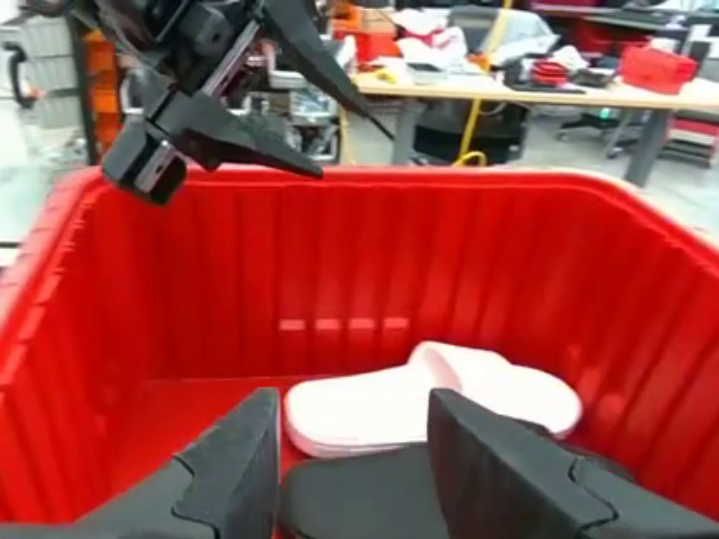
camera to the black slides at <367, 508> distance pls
The camera is 14.6 inches from the black slides at <367, 508>.
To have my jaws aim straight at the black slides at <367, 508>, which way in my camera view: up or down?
Should be down.
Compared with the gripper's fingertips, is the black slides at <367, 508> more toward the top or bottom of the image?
The black slides at <367, 508> is closer to the bottom edge than the gripper's fingertips.
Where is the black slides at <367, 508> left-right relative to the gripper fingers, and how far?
For the black slides at <367, 508>: 1.3 inches right.
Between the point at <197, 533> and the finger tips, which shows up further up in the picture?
The finger tips are further up in the picture.
